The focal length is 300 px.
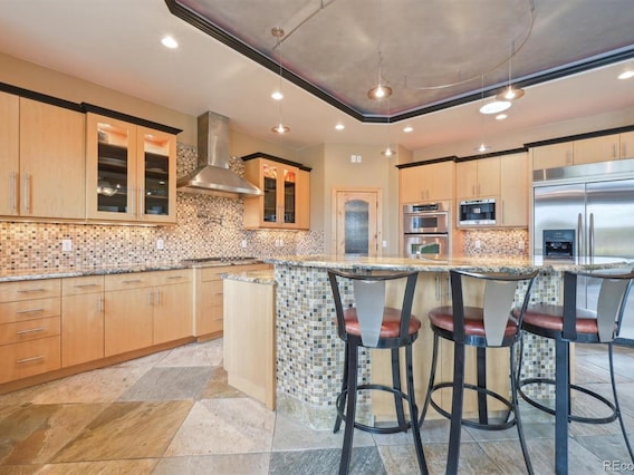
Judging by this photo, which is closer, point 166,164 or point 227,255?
point 166,164

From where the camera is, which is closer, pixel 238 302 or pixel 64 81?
pixel 238 302

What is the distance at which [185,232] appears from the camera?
3911mm

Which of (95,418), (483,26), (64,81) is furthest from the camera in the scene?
(64,81)

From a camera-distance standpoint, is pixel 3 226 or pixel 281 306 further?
pixel 3 226

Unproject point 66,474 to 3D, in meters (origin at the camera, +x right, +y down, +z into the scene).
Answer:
(-1.28, 1.21, 1.53)

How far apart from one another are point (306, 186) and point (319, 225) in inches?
28.0

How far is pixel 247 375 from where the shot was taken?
2275 mm

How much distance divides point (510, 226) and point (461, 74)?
7.65ft

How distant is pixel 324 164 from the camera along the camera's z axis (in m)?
5.03

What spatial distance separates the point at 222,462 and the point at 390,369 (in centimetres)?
109

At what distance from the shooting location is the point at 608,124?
385 cm

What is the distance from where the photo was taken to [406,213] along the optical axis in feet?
16.9

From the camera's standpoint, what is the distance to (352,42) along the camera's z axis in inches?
106

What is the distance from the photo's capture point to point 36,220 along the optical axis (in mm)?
2661

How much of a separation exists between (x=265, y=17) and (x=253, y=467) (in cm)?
306

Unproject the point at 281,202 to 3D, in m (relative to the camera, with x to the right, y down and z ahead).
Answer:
(-0.55, -0.55, 4.69)

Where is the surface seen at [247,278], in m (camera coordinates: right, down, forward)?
(-0.52, 0.31, 2.24)

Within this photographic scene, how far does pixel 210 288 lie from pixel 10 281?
5.45ft

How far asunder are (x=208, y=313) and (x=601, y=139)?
5.07 m

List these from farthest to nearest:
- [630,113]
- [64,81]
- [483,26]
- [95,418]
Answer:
[630,113] > [64,81] > [483,26] > [95,418]

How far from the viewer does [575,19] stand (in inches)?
93.7

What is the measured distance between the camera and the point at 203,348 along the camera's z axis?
10.9ft
